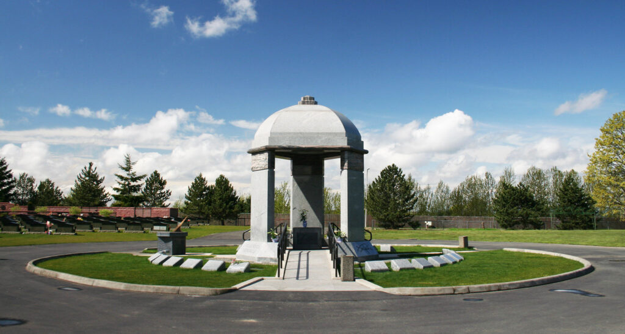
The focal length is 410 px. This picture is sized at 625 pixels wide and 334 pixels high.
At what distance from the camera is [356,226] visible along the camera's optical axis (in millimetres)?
15906

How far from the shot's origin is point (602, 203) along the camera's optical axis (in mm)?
41219

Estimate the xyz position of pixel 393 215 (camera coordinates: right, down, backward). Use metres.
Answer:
(8.99, 5.32, -45.62)

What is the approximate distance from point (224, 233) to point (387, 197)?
18.9m

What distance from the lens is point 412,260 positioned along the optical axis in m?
13.6

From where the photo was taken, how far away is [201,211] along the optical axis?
60.4 meters

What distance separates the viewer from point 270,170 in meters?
16.1

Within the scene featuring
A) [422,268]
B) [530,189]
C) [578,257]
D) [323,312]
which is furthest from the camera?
[530,189]

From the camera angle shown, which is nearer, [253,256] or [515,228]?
[253,256]

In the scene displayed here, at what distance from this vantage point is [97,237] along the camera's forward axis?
98.0ft

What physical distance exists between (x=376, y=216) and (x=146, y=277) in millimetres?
37026

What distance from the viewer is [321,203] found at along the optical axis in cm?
1934

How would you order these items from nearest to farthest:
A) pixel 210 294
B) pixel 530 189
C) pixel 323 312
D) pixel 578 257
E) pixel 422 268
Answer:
1. pixel 323 312
2. pixel 210 294
3. pixel 422 268
4. pixel 578 257
5. pixel 530 189

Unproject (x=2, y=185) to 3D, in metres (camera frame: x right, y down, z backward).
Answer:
(-50.39, 2.97, -67.12)

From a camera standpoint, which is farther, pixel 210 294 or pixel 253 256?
pixel 253 256

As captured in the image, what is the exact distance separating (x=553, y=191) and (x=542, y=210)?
25.2m

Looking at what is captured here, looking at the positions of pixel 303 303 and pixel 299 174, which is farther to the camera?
pixel 299 174

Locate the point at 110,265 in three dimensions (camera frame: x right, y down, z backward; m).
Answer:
(-7.02, 3.43, -14.34)

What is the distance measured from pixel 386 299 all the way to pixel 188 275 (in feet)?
19.8

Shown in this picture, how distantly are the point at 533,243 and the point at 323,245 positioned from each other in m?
15.8

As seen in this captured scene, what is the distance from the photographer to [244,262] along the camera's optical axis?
13.1 m

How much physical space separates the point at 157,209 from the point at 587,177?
53180 mm

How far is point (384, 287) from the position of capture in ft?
34.2
